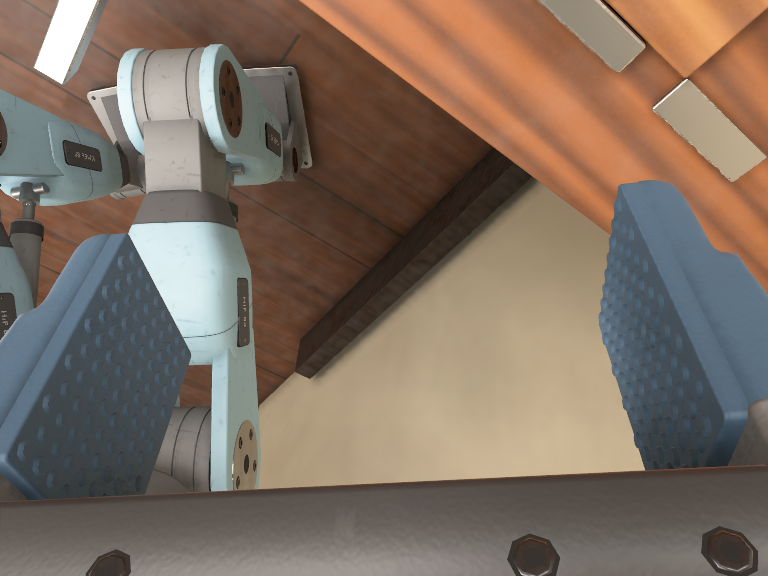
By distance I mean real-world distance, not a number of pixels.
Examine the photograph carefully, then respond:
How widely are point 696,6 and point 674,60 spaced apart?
0.084 feet

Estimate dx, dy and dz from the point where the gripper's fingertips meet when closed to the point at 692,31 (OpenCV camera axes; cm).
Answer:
(14.8, -12.0, 16.2)

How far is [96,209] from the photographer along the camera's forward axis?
146.2cm

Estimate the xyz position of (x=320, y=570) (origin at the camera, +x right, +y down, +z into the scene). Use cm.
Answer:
(-0.6, 2.8, 6.1)

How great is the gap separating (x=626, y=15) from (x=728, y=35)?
0.169 feet

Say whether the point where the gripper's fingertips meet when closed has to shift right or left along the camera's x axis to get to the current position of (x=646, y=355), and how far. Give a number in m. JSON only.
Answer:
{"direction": "right", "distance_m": 0.045}

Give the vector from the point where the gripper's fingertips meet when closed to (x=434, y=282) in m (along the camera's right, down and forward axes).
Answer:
(0.116, -0.011, 1.260)

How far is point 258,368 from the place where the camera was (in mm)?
1848

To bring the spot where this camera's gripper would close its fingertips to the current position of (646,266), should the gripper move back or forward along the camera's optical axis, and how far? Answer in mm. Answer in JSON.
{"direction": "back", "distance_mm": 31}

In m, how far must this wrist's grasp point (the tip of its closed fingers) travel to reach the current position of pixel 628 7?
0.232

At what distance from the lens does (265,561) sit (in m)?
0.062

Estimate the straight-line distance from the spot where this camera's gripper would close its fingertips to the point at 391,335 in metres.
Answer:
1.316

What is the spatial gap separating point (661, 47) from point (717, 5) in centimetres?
2.8

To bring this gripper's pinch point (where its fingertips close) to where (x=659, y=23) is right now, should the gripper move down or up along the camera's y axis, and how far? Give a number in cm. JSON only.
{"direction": "up", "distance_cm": 12.3}

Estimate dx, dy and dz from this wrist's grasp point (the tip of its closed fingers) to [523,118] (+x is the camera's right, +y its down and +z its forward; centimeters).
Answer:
(7.7, -9.0, 20.3)

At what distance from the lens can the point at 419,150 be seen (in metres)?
1.332

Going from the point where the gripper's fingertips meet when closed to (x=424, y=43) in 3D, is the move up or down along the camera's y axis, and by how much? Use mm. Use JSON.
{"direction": "up", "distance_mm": 121}

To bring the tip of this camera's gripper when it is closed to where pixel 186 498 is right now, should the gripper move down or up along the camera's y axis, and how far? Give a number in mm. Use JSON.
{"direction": "down", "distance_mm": 25}

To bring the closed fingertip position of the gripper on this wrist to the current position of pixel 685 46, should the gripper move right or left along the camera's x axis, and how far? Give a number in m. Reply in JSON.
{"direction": "right", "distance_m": 0.147}

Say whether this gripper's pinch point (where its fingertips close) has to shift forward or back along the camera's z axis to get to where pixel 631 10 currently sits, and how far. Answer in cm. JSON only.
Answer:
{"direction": "forward", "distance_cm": 15.6}
